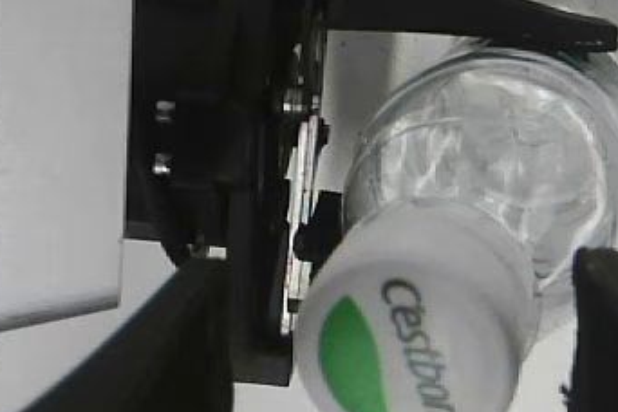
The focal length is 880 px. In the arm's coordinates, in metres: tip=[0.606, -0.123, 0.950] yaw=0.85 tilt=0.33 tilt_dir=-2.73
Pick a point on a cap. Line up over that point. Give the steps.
Cap: at (411, 355)
Spot straight below the gripper: (402, 323)
Offset right in the image ≈ 0.003 m
Offset up in the image ≈ -0.002 m
Image right, in the arm's axes = (cos(yaw), sin(yaw)) = (cos(0.85), sin(0.85)) = (0.660, 0.751)
Image up, in the arm's axes = (-sin(yaw), cos(yaw)) = (-0.751, 0.660)
Move = offset right × image right + offset up × image up = 0.003 × (0.660, 0.751) + (-0.002) × (-0.751, 0.660) = (0.003, 0.001) m
Target = tip + move = (0.606, -0.123) + (0.003, 0.001) = (0.609, -0.122) m
Length of the move = √(0.003² + 0.001²) = 0.003 m
Lined up already (within 0.02 m)? 0.003 < 0.02, so yes
